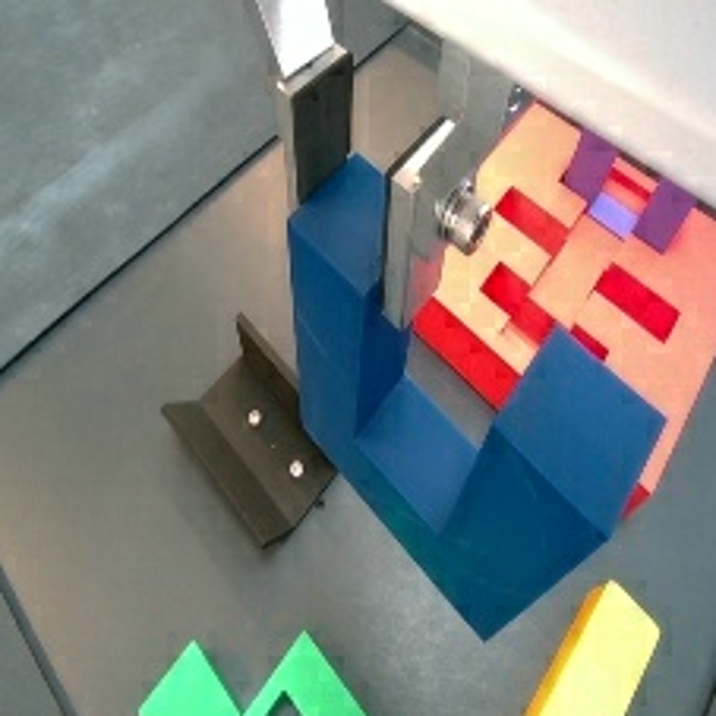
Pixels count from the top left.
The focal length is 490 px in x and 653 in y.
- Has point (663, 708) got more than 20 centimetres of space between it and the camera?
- yes
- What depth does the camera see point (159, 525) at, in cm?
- ~38.1 centimetres
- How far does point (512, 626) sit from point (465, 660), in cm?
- ~4.1 centimetres
